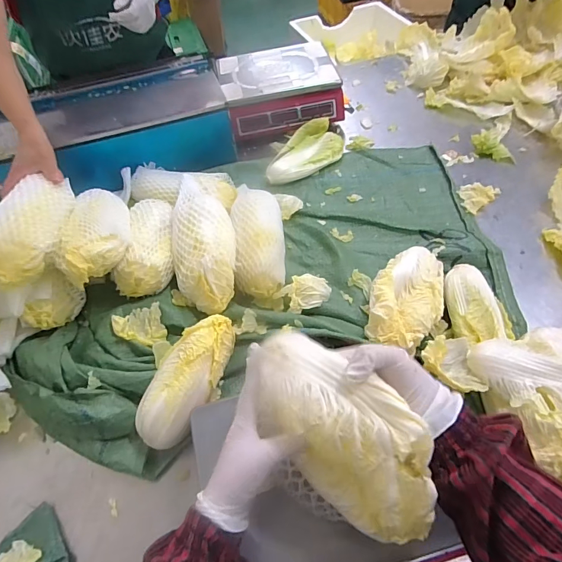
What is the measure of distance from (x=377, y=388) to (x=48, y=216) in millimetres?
561

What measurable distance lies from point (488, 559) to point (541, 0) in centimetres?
148.6

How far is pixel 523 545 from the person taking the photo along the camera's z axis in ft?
0.935

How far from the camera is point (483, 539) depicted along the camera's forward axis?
0.299m

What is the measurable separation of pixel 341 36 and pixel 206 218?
4.464 feet

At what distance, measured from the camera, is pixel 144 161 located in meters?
0.851

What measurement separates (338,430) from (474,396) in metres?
0.332

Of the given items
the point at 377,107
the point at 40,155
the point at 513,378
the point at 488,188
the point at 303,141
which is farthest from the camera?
the point at 377,107

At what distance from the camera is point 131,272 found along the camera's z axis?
2.139ft

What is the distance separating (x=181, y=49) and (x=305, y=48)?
169.4 centimetres

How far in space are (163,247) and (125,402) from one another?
26.8cm

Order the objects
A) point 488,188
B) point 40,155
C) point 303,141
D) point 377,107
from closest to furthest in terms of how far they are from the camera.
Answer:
point 40,155, point 488,188, point 303,141, point 377,107

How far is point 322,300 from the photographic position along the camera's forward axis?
0.665m

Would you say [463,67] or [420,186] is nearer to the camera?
[420,186]

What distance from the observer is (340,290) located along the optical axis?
0.698 meters

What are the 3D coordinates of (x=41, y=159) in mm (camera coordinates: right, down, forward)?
(-400, -202, 650)

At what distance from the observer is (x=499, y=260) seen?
2.323 feet

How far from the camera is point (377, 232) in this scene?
0.792m

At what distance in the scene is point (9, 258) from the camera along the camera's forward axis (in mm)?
552

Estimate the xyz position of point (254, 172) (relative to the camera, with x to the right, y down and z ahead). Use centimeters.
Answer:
(-6.2, -25.2, 90.3)

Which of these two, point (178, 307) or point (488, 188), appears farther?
point (488, 188)

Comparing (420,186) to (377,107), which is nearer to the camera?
(420,186)

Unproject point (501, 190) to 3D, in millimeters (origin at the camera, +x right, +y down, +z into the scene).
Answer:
(468, -191, 826)
